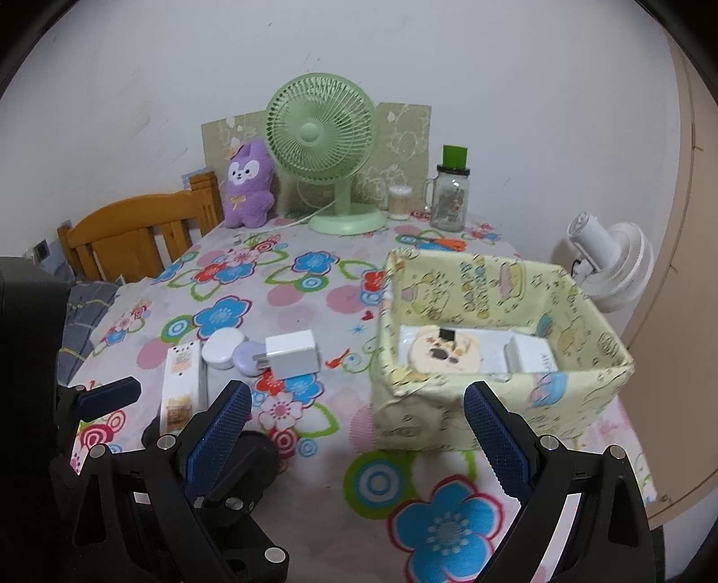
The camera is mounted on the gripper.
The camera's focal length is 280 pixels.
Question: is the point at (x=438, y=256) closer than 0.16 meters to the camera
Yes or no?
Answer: no

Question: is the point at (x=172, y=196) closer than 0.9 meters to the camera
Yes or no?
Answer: yes

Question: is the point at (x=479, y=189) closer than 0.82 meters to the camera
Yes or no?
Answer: yes

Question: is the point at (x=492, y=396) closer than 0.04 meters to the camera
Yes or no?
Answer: no

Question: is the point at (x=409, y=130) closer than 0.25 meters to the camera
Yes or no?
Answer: no

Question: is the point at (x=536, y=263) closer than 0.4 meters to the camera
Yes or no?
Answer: yes

